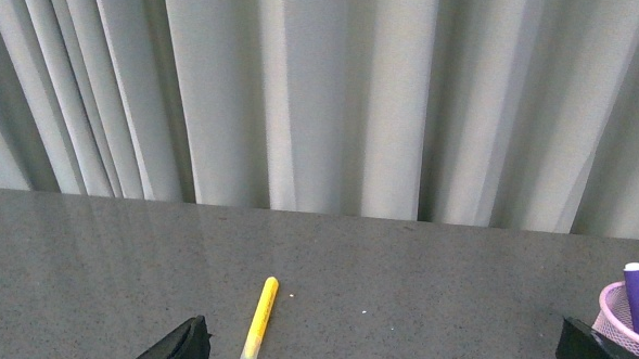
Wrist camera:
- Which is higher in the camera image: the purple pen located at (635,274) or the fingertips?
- The purple pen located at (635,274)
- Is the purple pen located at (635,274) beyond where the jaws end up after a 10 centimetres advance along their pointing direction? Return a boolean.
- True
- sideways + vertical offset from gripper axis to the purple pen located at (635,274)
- 0.25 metres right, then 0.14 metres down
